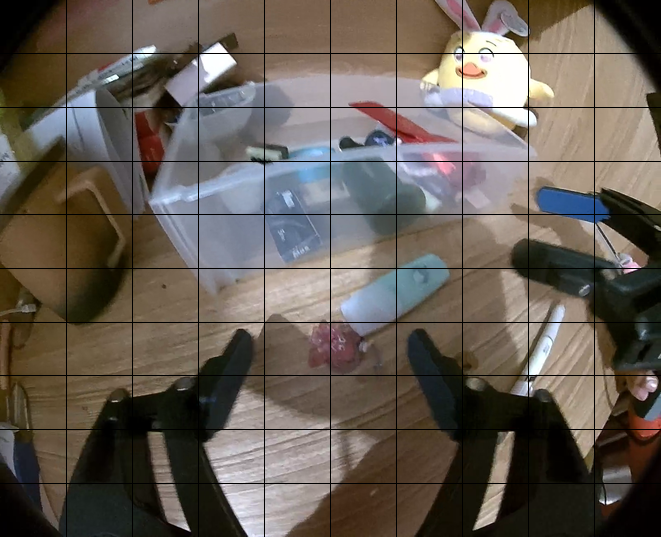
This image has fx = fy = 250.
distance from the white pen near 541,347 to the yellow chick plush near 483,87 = 31.7 centimetres
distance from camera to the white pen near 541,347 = 11.5 centimetres
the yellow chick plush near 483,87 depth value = 22.5 centimetres
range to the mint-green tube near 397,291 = 13.4 centimetres
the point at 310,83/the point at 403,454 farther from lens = the point at 310,83
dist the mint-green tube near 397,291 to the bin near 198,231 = 10.5 centimetres
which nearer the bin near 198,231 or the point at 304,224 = the bin near 198,231
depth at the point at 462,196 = 15.8 centimetres
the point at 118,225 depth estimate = 10.6 centimetres
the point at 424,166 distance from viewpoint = 12.1 centimetres
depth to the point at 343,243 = 15.9 centimetres
